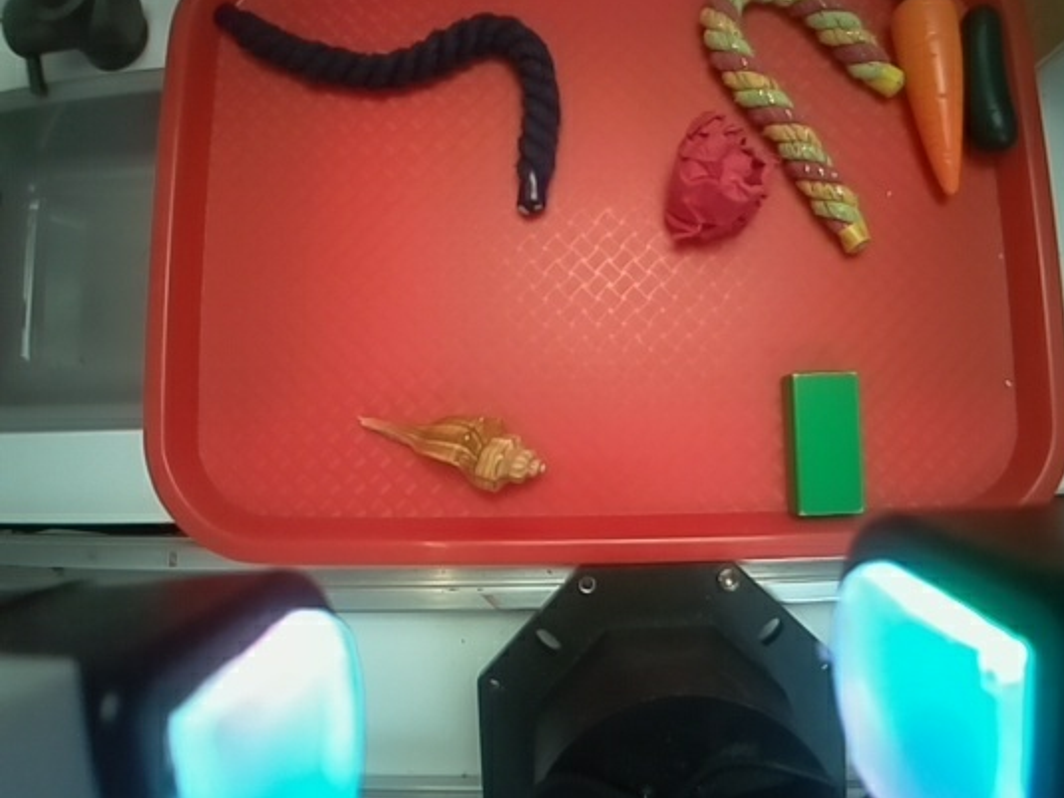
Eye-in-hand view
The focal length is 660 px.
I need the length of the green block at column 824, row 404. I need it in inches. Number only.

2.4

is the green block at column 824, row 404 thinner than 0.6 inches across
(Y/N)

N

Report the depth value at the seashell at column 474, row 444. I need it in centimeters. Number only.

27.9

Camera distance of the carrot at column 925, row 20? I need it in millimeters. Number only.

292

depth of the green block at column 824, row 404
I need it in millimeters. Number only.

285

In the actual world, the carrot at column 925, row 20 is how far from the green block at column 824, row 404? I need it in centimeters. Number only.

18.5

